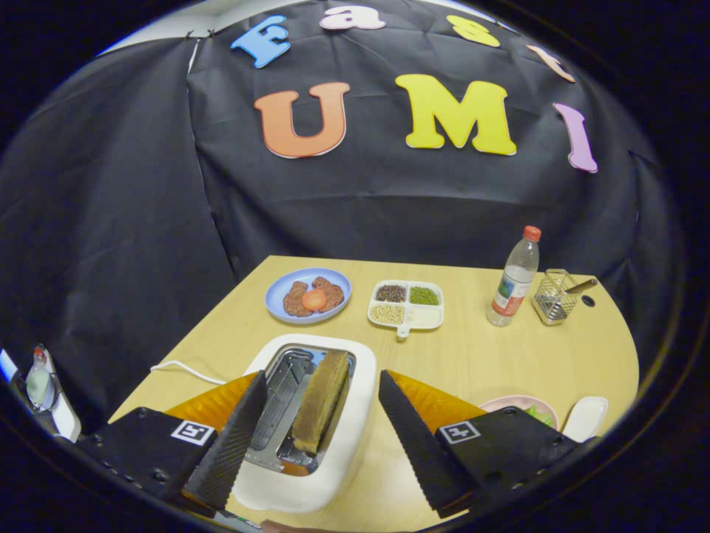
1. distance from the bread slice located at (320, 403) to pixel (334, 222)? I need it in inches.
27.6 in.
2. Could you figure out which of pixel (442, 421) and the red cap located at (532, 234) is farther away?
The red cap located at (532, 234).
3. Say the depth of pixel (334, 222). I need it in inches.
30.2 in.
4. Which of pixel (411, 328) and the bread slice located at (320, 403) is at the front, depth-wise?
The bread slice located at (320, 403).
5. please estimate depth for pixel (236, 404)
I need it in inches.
3.4 in.
